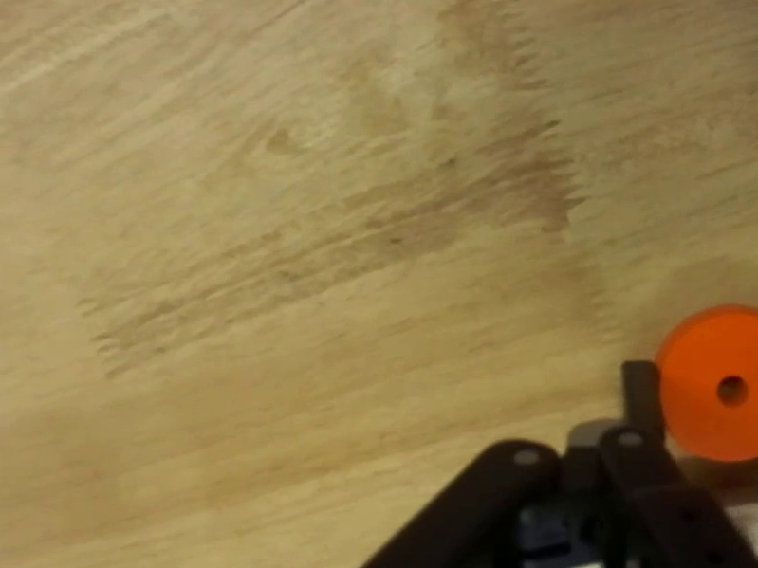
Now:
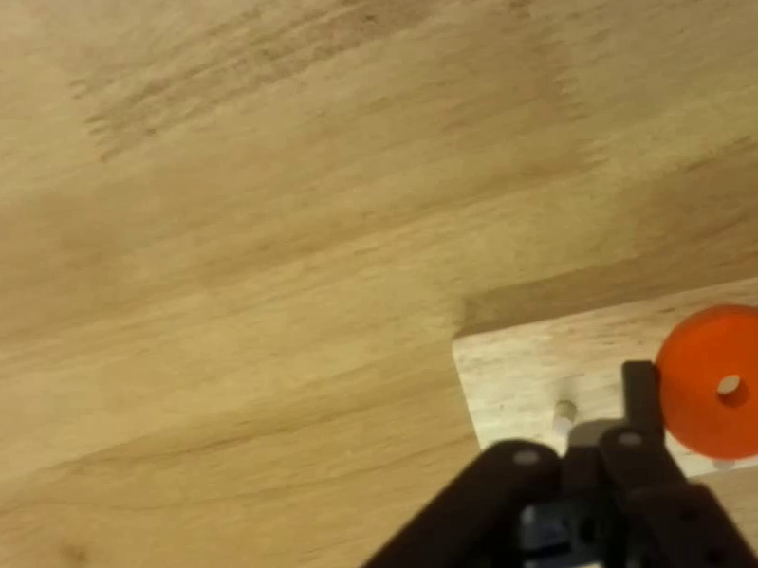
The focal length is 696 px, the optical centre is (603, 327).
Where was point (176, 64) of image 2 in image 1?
[191, 283]
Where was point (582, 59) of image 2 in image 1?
[617, 283]
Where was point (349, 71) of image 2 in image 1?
[372, 293]
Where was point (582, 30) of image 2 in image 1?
[619, 255]
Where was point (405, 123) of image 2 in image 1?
[430, 345]
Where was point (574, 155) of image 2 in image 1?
[608, 378]
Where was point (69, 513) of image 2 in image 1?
out of view
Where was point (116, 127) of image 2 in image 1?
[124, 345]
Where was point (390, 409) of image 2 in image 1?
out of view
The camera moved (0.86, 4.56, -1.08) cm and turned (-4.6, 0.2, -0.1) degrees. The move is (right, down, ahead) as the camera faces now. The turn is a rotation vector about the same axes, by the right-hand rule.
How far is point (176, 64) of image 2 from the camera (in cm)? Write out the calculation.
Same point in image 1: (191, 283)
Lens distortion: small
With the camera's turn undone = (191, 283) rotated by (4.6, -0.2, 0.1) degrees = (184, 226)
Shift in y = 226 - 64 = 162 px
Pixels from centre = 226 - 327 = -101 px
Depth = (focal length * move down - pixels from centre * move ahead) / shift = (696 * 4.56 - (-101) * (-1.08)) / 162 = (3173.76 - 109.08) / 162 = 3064.68 / 162 = 18.9 cm
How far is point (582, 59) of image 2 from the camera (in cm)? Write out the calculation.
Same point in image 1: (617, 283)
Lens distortion: small
With the camera's turn undone = (617, 283) rotated by (4.6, -0.2, 0.1) degrees = (615, 227)
Shift in y = 227 - 59 = 168 px
Pixels from centre = 227 - 327 = -100 px
Depth = (focal length * move down - pixels from centre * move ahead) / shift = (696 * 4.56 - (-100) * (-1.08)) / 168 = (3173.76 - 108) / 168 = 3065.76 / 168 = 18.2 cm
